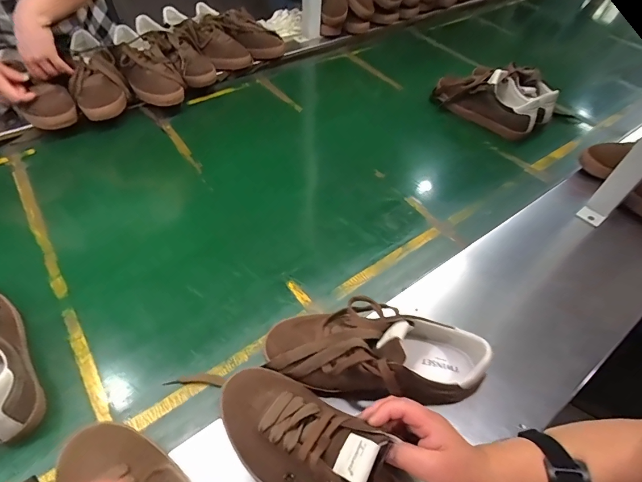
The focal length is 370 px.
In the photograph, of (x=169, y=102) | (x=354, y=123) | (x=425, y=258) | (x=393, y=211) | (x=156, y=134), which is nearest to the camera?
(x=425, y=258)

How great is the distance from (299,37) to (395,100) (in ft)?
1.163

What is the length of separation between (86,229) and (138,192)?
0.197m

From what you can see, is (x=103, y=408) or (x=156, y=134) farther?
(x=156, y=134)

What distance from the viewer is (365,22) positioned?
1.117 meters

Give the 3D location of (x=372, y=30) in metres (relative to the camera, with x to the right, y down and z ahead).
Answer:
(0.160, -0.644, 1.134)

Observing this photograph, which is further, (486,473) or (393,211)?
(393,211)

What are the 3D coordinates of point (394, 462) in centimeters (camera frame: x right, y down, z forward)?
(7.0, 21.1, 35.3)

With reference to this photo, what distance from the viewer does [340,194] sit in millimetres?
737

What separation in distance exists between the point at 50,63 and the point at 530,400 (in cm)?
102.7

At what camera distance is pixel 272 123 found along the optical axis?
3.574ft

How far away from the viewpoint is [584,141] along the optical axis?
0.809m

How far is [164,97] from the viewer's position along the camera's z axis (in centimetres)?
84.7

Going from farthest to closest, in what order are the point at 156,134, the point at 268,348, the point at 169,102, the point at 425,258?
the point at 156,134, the point at 169,102, the point at 425,258, the point at 268,348

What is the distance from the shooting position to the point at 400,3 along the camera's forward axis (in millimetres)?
1143

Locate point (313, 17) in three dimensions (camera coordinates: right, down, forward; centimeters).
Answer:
(-2.1, -65.5, 108.3)

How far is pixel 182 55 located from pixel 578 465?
1.007m

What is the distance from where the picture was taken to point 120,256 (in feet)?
3.922

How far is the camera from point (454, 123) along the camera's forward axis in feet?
3.011

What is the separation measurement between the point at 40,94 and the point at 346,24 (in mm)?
852

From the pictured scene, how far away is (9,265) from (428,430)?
819 millimetres

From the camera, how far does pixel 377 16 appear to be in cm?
123.3

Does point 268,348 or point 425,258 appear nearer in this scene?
point 268,348
